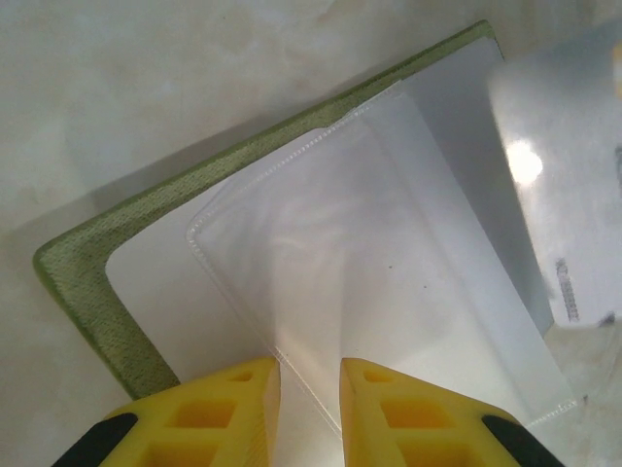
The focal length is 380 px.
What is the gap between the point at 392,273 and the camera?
10.1cm

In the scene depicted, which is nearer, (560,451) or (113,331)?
(113,331)

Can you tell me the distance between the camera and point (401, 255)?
0.337 ft

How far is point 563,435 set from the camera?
0.507 ft

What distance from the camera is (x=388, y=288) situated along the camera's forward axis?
10.1 centimetres

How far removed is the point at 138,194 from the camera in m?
0.085

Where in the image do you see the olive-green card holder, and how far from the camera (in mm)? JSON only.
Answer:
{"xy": [86, 283], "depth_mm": 79}

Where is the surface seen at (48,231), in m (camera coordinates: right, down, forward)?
(-0.052, -0.001, 0.077)

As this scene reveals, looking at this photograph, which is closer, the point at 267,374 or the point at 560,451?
the point at 267,374

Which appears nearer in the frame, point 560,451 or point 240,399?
point 240,399

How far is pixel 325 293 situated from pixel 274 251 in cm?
1.7

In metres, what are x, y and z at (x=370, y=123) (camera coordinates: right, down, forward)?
(0.018, -0.030, 0.102)

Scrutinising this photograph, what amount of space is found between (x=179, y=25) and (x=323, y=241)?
6.2 cm

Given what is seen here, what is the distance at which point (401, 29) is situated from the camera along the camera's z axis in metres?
0.121

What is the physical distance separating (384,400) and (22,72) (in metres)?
0.095

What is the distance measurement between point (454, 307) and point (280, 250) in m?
0.054

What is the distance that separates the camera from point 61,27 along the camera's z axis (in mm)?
79

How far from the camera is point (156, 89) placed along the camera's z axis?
0.286 feet
